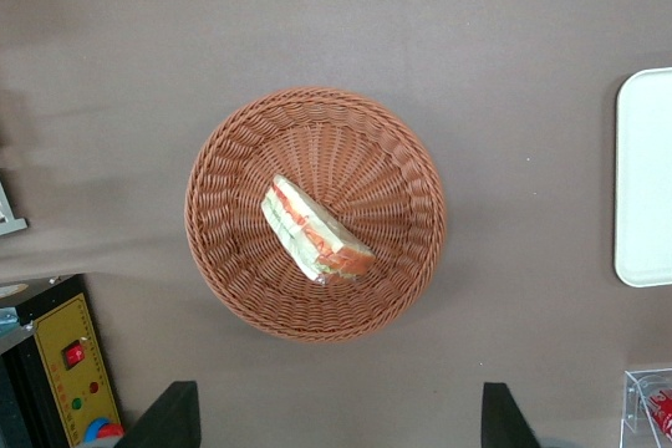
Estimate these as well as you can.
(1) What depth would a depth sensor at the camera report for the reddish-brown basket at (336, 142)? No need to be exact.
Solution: 0.56 m
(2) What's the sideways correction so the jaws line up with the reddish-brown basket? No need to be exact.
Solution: 0.04 m left
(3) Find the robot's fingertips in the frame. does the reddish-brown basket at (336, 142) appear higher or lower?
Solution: higher
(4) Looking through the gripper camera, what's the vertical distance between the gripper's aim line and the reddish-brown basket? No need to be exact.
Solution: 0.09 m up
